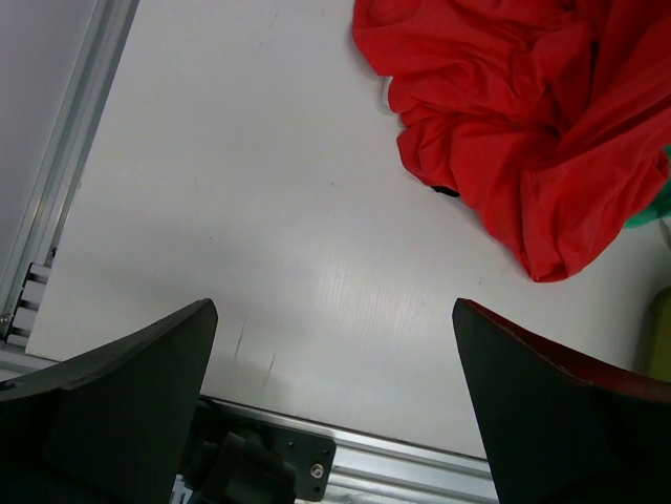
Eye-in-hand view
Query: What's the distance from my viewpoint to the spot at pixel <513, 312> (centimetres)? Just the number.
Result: 50.0
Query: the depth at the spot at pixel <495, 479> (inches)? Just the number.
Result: 4.4
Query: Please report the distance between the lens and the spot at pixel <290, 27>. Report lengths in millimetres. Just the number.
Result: 475
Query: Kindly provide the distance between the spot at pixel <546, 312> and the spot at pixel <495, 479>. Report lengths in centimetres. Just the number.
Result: 44.9
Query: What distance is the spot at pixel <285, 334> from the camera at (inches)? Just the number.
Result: 18.3
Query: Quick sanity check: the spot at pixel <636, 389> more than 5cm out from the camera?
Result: yes
